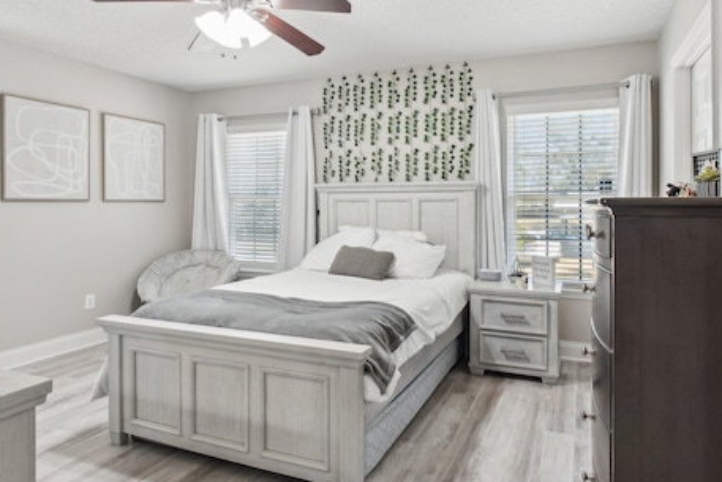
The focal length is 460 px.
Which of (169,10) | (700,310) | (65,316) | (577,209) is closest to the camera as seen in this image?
(700,310)

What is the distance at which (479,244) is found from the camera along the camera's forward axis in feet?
12.7

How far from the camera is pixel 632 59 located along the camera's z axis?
3294 mm

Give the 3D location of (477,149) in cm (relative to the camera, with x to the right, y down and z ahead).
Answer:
(101, -79, 383)

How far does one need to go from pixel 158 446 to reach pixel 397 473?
1305mm

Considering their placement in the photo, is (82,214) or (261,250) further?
(261,250)

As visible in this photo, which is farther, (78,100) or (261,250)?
(261,250)

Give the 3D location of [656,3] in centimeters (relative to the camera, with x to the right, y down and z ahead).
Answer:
(187, -150, 263)

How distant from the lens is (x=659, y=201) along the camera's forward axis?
1.11 meters

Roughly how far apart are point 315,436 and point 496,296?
1.78 meters

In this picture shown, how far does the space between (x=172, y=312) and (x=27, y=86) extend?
265cm

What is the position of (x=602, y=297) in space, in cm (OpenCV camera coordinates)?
(75, 18, 137)

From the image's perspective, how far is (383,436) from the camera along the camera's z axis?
2320mm

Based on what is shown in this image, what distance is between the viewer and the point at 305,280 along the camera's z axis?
3.52 metres

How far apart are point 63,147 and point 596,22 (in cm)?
437

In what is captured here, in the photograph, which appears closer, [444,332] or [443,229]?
[444,332]

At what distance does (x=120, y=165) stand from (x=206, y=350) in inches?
118

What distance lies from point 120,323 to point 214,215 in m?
2.69

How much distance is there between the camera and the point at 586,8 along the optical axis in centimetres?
275

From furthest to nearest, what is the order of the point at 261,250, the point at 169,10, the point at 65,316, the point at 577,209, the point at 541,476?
the point at 261,250 > the point at 65,316 > the point at 577,209 > the point at 169,10 > the point at 541,476

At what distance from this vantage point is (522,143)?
3.81 meters

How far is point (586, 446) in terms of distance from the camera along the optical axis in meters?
2.43

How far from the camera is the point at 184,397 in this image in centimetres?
247
